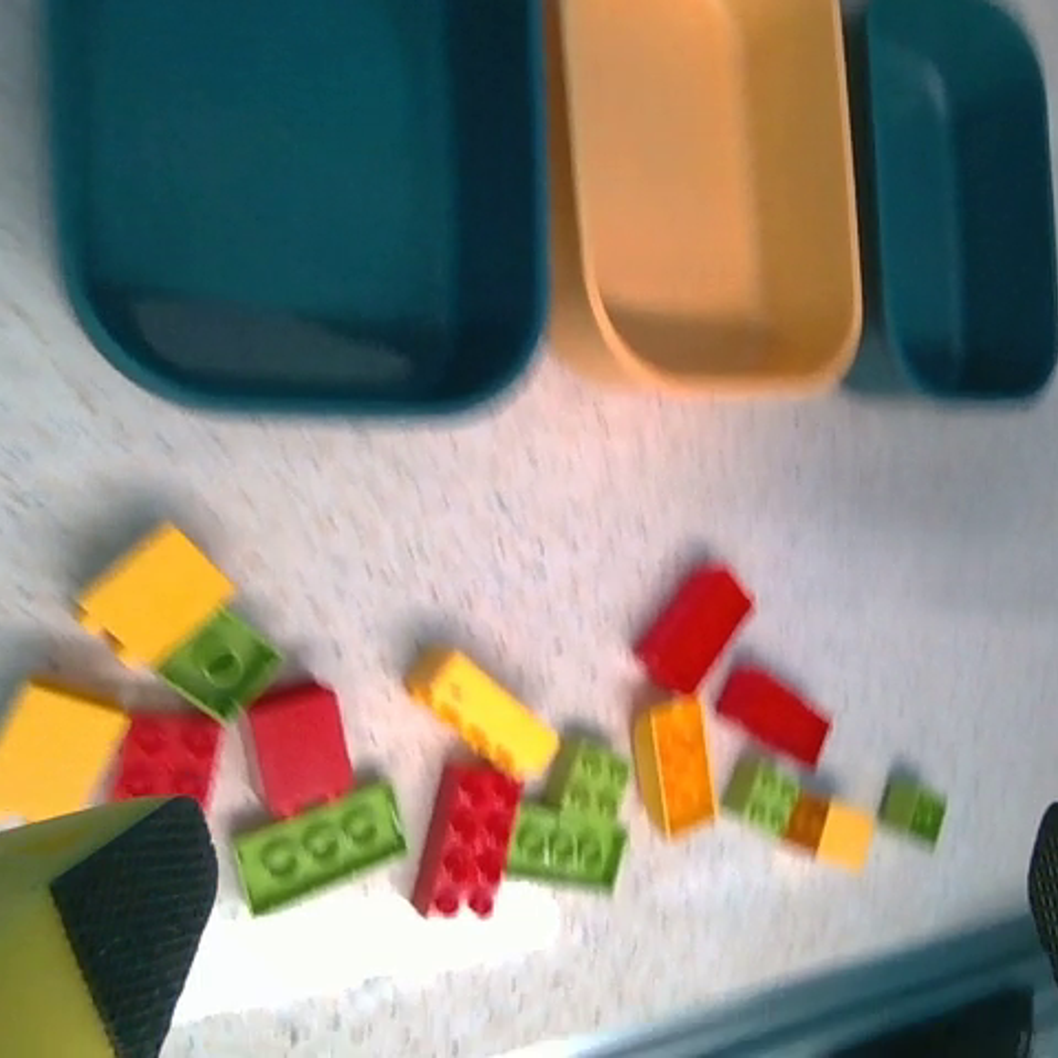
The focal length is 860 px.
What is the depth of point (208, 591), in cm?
29.8
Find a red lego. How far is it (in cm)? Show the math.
Location: (708, 607)
Edges: (655, 679), (734, 578)
Size in the image = √((734 − 655)² + (679 − 578)²) = 128 px
Real size ≈ 6.7 cm
Distance = focal length × real size / size in the image = 860 × 6.7 / 128 = 45.0 cm
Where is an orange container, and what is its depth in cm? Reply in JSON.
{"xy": [704, 208], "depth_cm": 45.5}
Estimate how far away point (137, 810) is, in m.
0.083
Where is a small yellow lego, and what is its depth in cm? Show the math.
Location: (448, 684)
Edges: (419, 661), (545, 766)
Size in the image = √((545 − 419)² + (766 − 661)²) = 164 px
Real size ≈ 7.0 cm
Distance = focal length × real size / size in the image = 860 × 7.0 / 164 = 36.7 cm
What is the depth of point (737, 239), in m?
0.468
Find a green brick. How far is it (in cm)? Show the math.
Location: (292, 858)
Edges: (241, 879), (399, 818)
Size in the image = √((399 − 241)² + (879 − 818)²) = 169 px
Real size ≈ 6.3 cm
Distance = focal length × real size / size in the image = 860 × 6.3 / 169 = 32.1 cm
